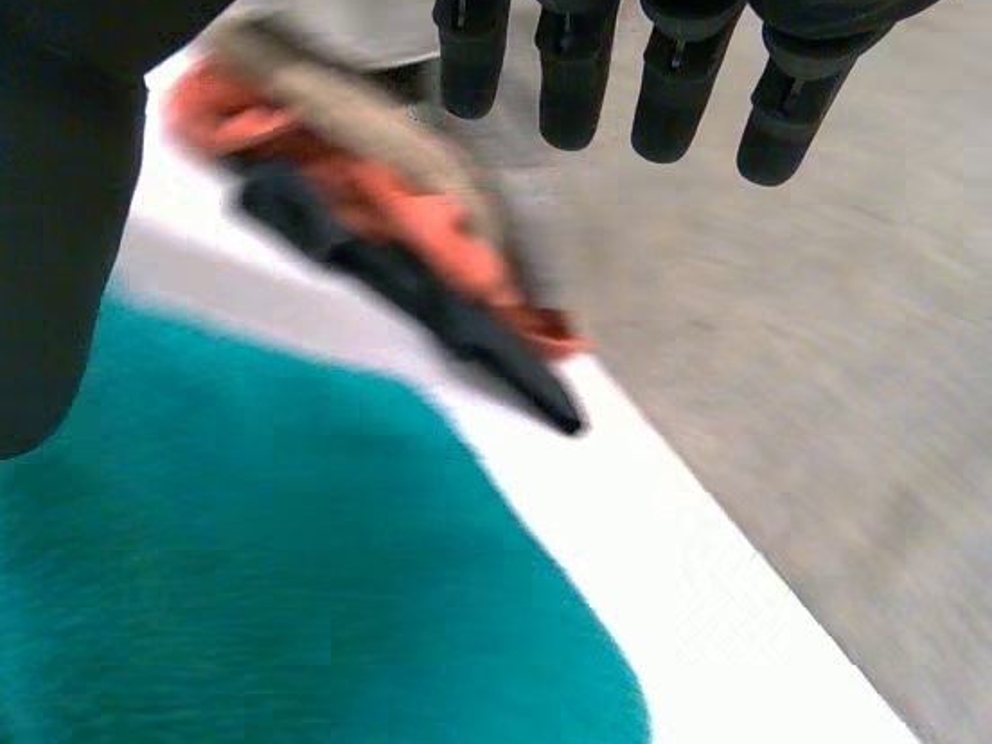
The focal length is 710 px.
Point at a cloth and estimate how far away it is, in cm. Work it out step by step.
Pixel: (220, 114)
Edge pixels: (175, 87), (559, 312)
Apparent span = √((559 - 175)² + (312 - 87)²) = 445 px
Actual span ≈ 30.2 cm
Depth = focal length × actual span / apparent span = 710 × 30.2 / 445 = 48.2 cm
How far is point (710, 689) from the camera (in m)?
0.36
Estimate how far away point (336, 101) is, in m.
0.45
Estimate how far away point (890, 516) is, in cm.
54.8
